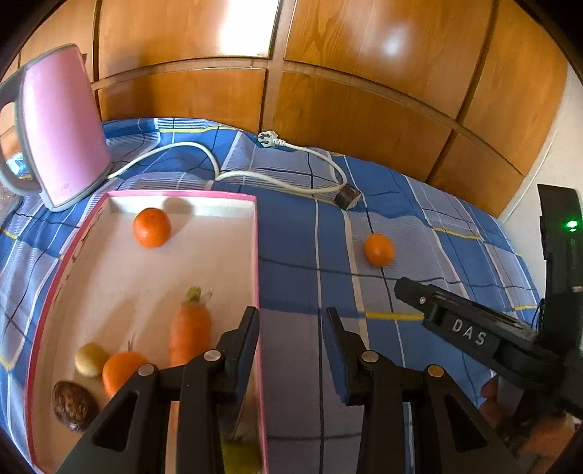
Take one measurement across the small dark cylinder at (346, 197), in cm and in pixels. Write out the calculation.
Real size ≈ 3.4 cm
Edges: (339, 207), (355, 187)
Size in the image = √((355 − 339)² + (207 − 187)²) = 26 px
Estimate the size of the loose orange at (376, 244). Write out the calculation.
Real size ≈ 4.0 cm
Edges: (370, 233), (387, 266)
Size in the image = √((387 − 370)² + (266 − 233)²) = 37 px
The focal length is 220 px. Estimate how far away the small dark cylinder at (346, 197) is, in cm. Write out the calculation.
Depth = focal length × real size ÷ size in the image = 220 × 3.4 ÷ 26 = 28.8 cm
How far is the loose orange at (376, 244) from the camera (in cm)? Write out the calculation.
Depth = focal length × real size ÷ size in the image = 220 × 4.0 ÷ 37 = 23.8 cm
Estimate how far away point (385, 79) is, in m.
0.277
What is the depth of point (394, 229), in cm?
28.5
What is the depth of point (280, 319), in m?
0.180
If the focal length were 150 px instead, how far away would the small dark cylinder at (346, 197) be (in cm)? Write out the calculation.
Depth = focal length × real size ÷ size in the image = 150 × 3.4 ÷ 26 = 19.6 cm
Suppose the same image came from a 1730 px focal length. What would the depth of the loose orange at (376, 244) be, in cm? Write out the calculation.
Depth = focal length × real size ÷ size in the image = 1730 × 4.0 ÷ 37 = 187.0 cm
